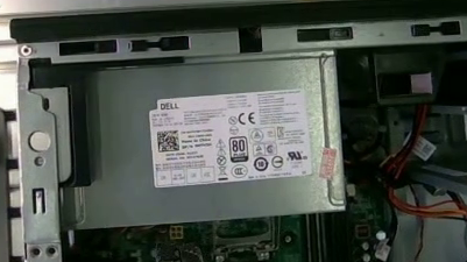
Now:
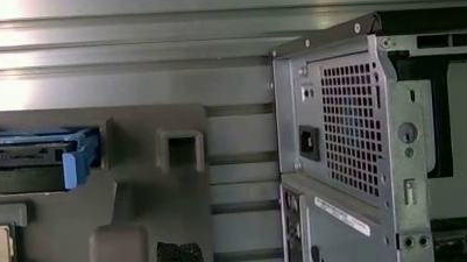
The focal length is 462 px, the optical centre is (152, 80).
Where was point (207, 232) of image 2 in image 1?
[3, 235]
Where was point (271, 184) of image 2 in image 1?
hidden
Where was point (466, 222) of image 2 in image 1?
[258, 229]
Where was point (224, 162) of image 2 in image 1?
hidden
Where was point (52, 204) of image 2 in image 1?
out of view
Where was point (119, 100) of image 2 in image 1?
out of view
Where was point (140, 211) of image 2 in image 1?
out of view
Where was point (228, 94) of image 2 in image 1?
hidden
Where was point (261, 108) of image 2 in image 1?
hidden
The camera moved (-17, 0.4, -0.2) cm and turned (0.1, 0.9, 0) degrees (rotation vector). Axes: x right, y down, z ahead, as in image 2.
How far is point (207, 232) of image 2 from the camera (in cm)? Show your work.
Match in image 1: (3, 235)
Lens distortion: small
Without the rotation = (3, 235) rotated by (-0.1, -0.9, 0) degrees = (-5, 237)
Disparity in x = -5 - 207 = -212 px
Pixels from centre = -5 - 152 = -157 px
Depth = (focal length × move right - pixels from centre × move ahead) / disparity = (462 × (-17) - (-157) × (-0.2)) / (-212) = (-7854 - 31.4) / (-212) = -7885.4 / (-212) = 37.2 cm
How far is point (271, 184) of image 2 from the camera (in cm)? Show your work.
Match in image 1: hidden, so can't triangulate
Estimated depth ≈ 37.7 cm
